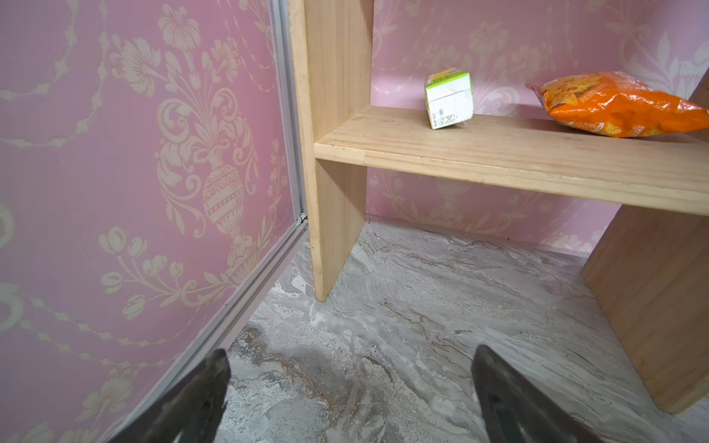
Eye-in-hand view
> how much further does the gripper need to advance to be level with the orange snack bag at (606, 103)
~20.1 cm
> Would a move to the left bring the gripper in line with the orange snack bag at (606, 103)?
No
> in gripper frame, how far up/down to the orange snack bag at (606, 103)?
Up 7.2 cm
